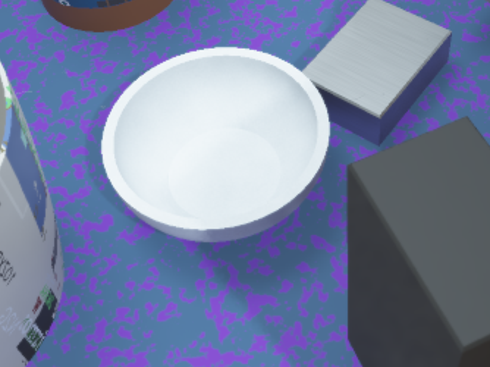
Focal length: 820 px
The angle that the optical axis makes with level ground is 56°.
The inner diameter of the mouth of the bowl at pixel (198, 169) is 7 cm.
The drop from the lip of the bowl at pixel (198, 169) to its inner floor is 3 cm.
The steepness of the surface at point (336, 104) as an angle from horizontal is 89°.
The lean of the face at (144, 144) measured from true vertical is 37°.
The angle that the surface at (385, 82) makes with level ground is 0°.
